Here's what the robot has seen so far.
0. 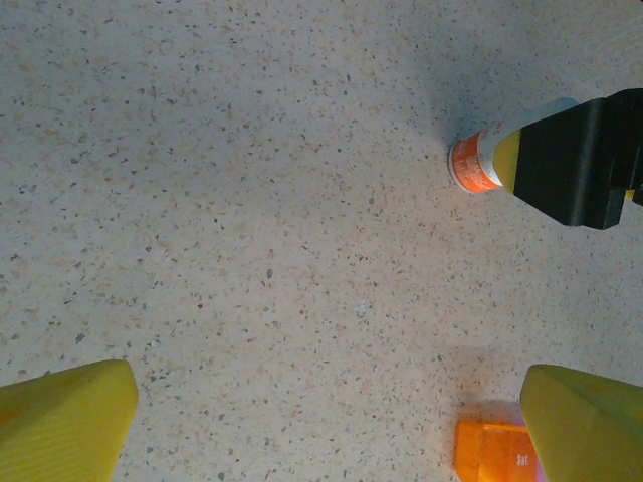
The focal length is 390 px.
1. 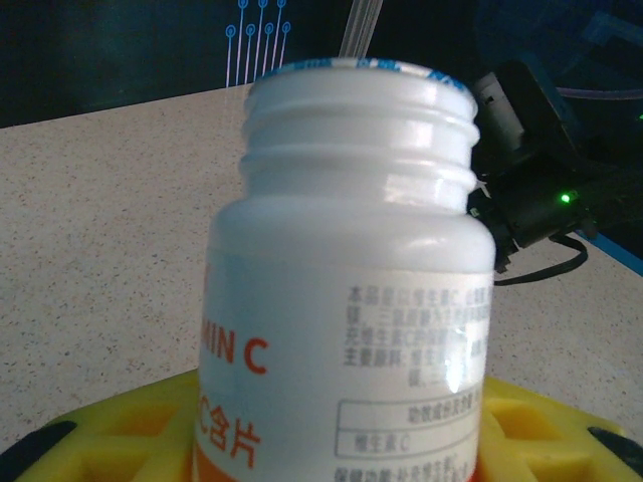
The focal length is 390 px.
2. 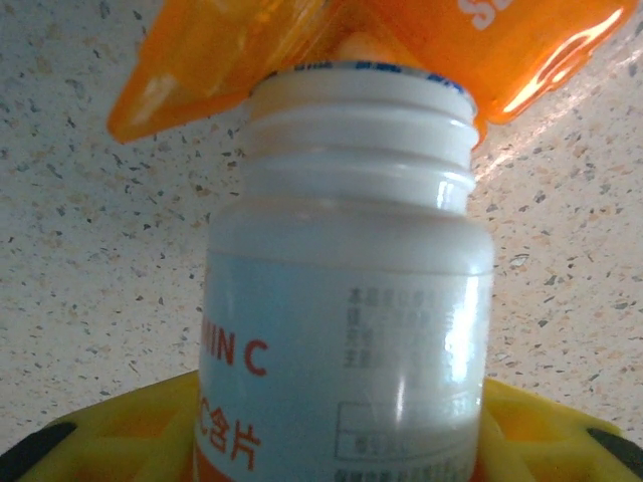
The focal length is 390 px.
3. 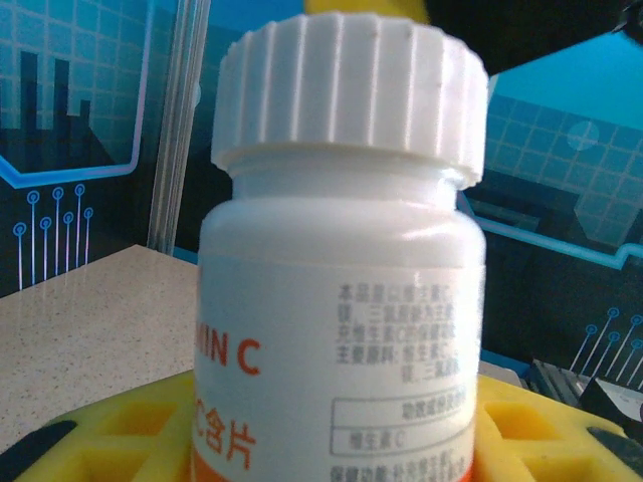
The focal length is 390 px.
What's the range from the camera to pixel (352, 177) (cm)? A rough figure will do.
5 cm, roughly.

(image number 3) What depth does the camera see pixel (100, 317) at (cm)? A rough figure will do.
The camera is 50 cm from pixel (100, 317).

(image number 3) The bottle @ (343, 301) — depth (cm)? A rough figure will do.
5 cm, roughly.

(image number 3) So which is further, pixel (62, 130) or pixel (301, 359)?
Pixel (62, 130) is the farther one.

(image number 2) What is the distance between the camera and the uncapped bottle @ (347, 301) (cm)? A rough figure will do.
5 cm.

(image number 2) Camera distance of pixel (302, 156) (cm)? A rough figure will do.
Estimated at 5 cm.

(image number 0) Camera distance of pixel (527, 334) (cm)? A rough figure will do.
I'd estimate 32 cm.

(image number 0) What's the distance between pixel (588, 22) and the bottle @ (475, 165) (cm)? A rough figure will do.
The distance is about 30 cm.

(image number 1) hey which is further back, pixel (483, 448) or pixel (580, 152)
The more distant is pixel (580, 152).

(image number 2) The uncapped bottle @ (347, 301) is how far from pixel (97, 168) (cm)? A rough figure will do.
~10 cm

